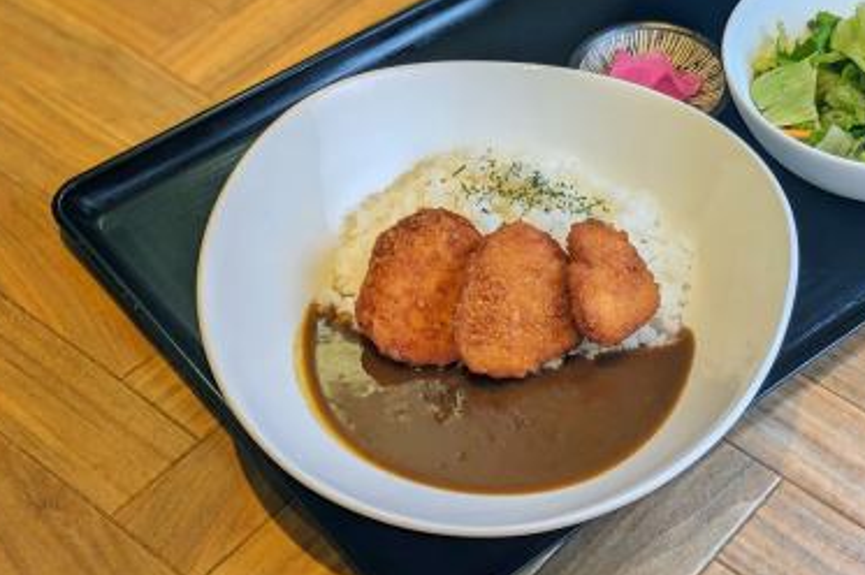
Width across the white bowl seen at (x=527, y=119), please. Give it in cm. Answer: 23.0 cm
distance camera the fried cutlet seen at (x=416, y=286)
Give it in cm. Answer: 70.6 cm
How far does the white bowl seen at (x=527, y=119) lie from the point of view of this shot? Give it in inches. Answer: 30.6 in
